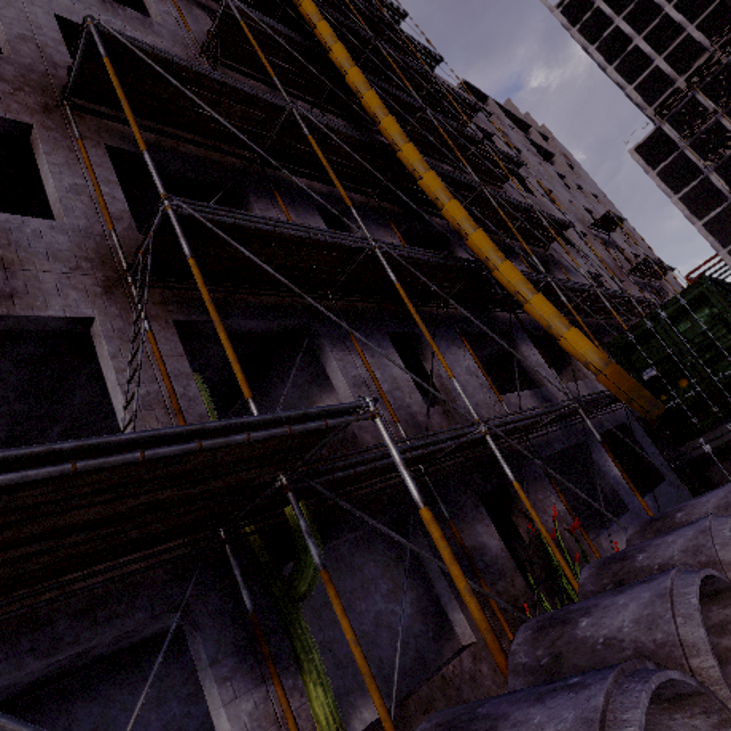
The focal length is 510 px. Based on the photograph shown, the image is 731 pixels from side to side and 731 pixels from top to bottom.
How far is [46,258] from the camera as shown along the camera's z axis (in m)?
7.24

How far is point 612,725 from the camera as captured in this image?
1.80 m

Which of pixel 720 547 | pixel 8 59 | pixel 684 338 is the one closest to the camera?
pixel 720 547

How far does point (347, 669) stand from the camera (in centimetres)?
1043

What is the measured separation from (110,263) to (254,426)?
5.52 m

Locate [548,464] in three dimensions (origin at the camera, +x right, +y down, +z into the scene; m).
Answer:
(7.19, 3.88, 19.70)

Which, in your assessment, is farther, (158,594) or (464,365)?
(464,365)

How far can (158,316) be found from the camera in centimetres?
782

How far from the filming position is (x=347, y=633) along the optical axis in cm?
469

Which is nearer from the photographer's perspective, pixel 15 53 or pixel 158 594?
pixel 158 594

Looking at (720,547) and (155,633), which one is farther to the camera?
(155,633)

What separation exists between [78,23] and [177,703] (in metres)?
15.4

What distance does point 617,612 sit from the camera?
294 cm

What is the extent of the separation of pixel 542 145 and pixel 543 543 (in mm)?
44683

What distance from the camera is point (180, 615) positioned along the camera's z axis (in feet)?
19.2

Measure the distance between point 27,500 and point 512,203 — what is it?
1859 cm

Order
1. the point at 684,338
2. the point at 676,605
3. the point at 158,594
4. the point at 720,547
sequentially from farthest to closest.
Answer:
the point at 684,338 → the point at 158,594 → the point at 720,547 → the point at 676,605

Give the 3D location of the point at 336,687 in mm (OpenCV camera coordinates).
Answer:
(-587, 6795, 10689)

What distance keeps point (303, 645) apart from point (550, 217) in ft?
63.2

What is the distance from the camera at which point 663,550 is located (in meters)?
3.88

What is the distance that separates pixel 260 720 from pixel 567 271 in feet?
76.7

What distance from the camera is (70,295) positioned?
712 cm

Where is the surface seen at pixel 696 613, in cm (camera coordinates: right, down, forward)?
(174, 130, 261)
